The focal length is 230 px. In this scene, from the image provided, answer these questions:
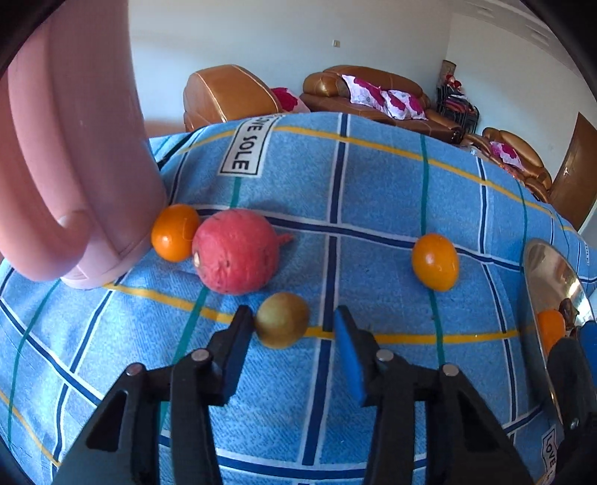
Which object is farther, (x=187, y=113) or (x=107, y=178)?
(x=187, y=113)

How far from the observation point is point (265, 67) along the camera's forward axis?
164.6cm

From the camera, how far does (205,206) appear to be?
0.17 meters

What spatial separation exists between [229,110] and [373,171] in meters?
0.87

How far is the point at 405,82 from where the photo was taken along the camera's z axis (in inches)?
82.70

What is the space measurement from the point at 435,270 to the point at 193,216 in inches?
6.55

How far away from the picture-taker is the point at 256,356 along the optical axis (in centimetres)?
11.1

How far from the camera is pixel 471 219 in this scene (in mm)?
167

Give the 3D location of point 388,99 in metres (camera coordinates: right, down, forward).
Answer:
(0.995, -1.605, 1.792)

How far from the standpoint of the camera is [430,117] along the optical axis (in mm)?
2244

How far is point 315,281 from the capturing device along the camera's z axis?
14.5 cm

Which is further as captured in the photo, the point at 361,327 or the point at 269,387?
the point at 361,327

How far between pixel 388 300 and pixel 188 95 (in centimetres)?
167.7

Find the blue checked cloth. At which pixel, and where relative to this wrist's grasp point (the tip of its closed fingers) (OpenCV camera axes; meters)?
(373,187), offset (0.066, -0.089, 0.039)

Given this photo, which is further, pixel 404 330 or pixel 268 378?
pixel 404 330

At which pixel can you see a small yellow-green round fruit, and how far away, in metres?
(283, 320), 0.104 metres

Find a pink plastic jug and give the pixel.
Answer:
(75, 157)

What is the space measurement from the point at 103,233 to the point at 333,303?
156 millimetres

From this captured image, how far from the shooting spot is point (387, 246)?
0.541 feet

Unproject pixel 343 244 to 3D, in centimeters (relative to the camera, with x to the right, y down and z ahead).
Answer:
(3.7, -0.8, 16.1)
